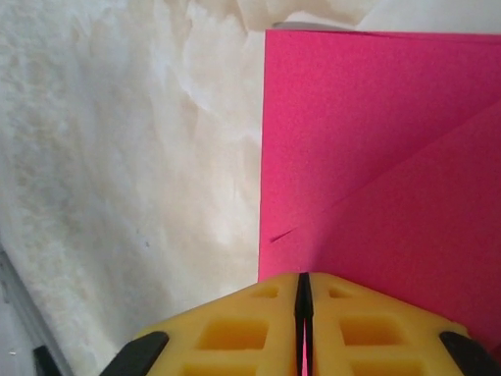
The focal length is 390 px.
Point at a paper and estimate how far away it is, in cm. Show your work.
Position in the image: (438, 170)
Edges: (438, 37), (438, 312)
Size in the image = 312 - 37 = 275 px
Real size ≈ 4.9 cm
Distance = focal length × real size / size in the image = 390 × 4.9 / 275 = 6.9 cm
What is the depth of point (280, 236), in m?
0.100
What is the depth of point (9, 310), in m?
0.532
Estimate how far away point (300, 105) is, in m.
0.088
